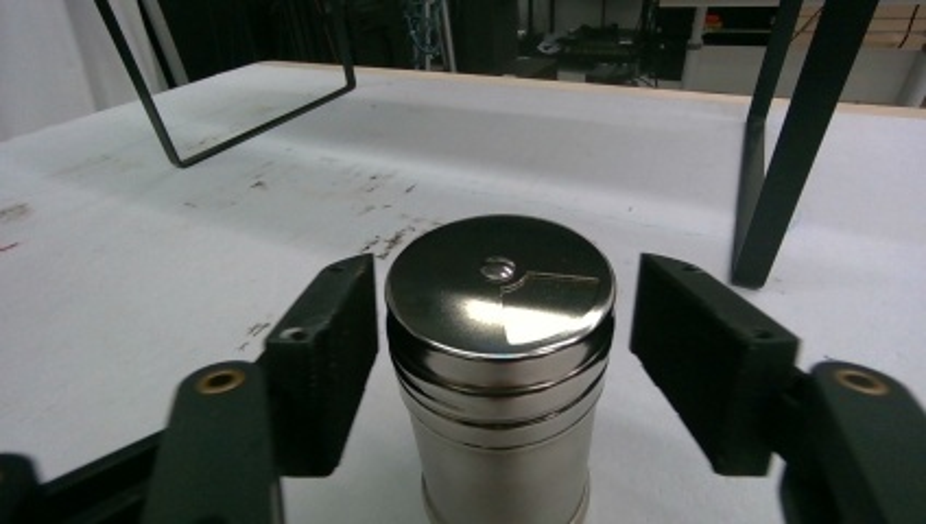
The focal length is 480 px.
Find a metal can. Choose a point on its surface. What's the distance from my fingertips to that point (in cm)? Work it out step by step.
Where the fingertips would meet: at (500, 288), depth ≈ 11.2 cm
Metal can: at (503, 289), depth ≈ 6.9 cm
Forward = object depth - fingertip depth = 6.9 - 11.2 = -4.3 cm
Right of the fingertips ≈ -0.3 cm
Down from the fingertips ≈ -0.2 cm
Straight-line distance = √(forward² + right² + down²) = √((-4.3)² + (-0.3)² + (-0.2)²) = 4.3 cm
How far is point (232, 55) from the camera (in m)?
1.828
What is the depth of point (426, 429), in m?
0.074
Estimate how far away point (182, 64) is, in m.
1.728
